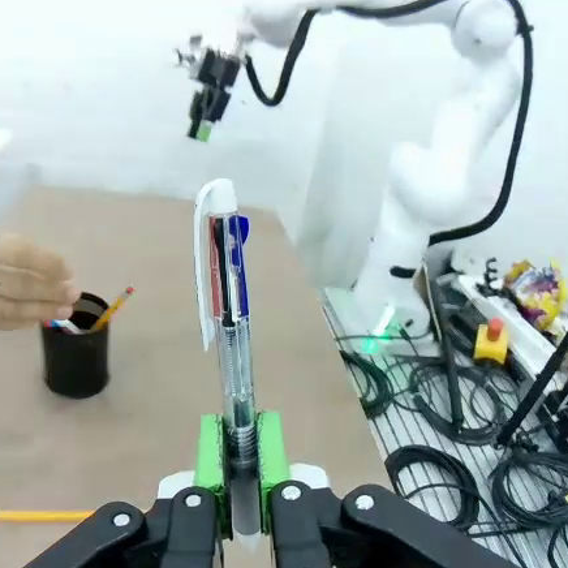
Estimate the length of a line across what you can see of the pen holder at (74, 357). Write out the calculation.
True span ≈ 7.2 cm
Opposite edges: (43, 345), (107, 345)
Apparent span = 107 − 43 = 64 px
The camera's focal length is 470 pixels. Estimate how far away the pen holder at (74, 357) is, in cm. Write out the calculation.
Distance = focal length × true span ÷ apparent span = 470 × 7.2 ÷ 64 = 52.9 cm
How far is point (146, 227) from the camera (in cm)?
90.7
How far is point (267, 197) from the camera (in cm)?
203.1
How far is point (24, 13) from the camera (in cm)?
142.9
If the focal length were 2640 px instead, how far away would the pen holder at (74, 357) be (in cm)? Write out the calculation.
Distance = focal length × true span ÷ apparent span = 2640 × 7.2 ÷ 64 = 297.0 cm
